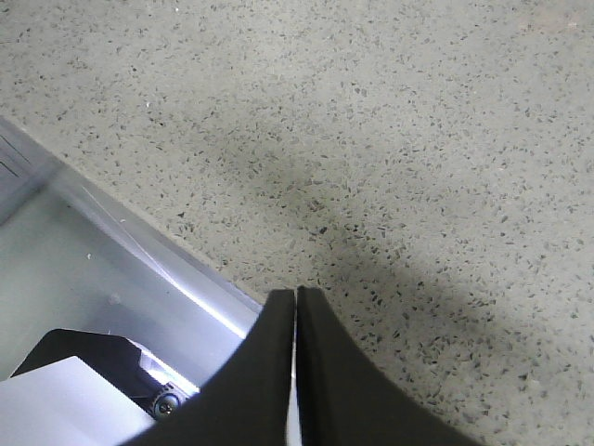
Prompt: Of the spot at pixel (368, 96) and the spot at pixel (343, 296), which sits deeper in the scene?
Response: The spot at pixel (368, 96).

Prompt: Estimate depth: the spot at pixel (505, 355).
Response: 186 millimeters.

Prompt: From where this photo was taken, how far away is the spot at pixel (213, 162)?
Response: 223 millimeters.

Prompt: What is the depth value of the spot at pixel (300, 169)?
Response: 220 millimeters.

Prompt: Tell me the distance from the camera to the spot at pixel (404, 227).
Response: 207 millimeters.

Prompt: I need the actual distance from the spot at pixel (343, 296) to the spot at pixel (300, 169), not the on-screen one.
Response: 65 millimeters.

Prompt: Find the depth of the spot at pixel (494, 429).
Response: 176 millimeters.

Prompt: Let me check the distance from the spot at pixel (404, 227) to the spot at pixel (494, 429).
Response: 86 millimeters.

